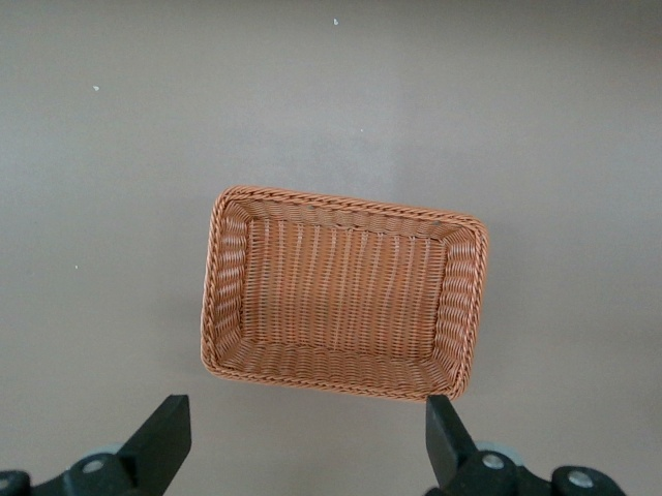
Find the distance between the brown wicker basket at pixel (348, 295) and the camera. Give it in inches. Digits only.
Answer: 22
How far do I need to slide sideways to line up with the brown wicker basket (inches)?
Answer: right 1
